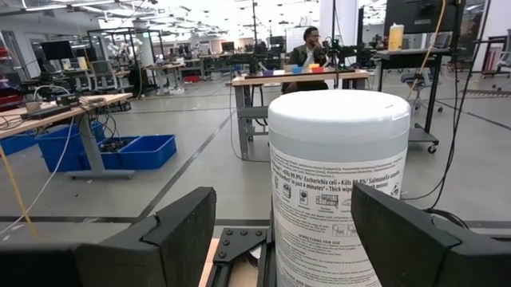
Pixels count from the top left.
the big white bottle at [339, 183] side-to-side offset relative to the gripper (millimeters; count left as positive)	-44
forward reach from fingertips to the big white bottle at [339, 183] (millimeters)	56
